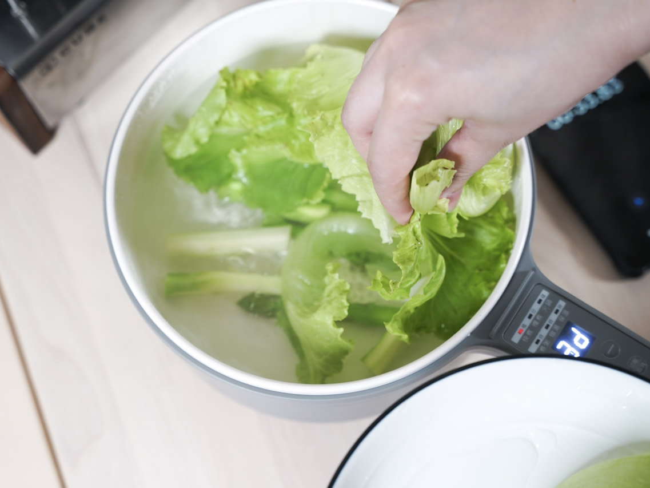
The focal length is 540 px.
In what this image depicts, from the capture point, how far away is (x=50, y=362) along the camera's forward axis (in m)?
0.54

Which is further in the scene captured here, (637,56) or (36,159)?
(36,159)

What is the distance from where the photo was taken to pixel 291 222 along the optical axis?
0.54m

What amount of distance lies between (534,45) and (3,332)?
1.83 ft

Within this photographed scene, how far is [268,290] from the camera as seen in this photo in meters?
0.49

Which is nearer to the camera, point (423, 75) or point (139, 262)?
point (423, 75)

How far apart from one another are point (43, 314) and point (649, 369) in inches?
21.7

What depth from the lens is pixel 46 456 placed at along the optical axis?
511mm

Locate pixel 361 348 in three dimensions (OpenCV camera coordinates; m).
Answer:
(0.03, 0.09, 0.47)

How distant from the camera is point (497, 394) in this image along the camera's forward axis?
0.34m

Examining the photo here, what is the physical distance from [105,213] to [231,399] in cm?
21

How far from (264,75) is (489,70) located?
0.93 ft

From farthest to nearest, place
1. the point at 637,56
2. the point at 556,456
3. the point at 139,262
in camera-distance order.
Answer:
the point at 139,262 > the point at 556,456 > the point at 637,56

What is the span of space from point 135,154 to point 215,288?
0.46 feet

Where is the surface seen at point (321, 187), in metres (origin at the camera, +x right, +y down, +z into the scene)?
(0.00, -0.05, 0.50)

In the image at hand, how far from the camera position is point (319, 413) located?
407 millimetres

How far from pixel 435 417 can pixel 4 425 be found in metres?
0.43

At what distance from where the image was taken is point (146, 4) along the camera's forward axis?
600 millimetres

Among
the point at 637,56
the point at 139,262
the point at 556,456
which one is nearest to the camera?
the point at 637,56

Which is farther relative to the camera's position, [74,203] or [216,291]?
[74,203]

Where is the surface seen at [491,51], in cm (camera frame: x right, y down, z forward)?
(8, -9, 26)

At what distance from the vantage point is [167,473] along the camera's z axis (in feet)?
1.64

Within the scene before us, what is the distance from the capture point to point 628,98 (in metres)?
0.59
